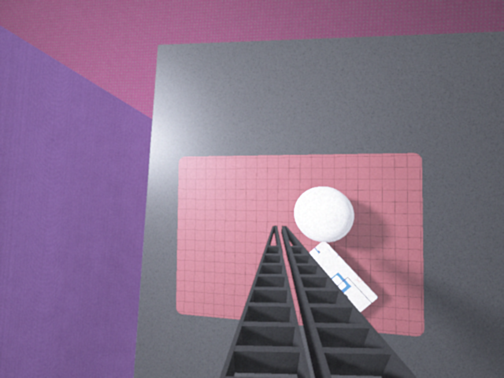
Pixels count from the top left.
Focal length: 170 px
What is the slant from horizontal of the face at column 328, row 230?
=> 26°
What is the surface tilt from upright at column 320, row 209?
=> 65°
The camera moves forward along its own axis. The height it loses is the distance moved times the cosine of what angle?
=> 7°
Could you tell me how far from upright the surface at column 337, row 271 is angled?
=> 90°
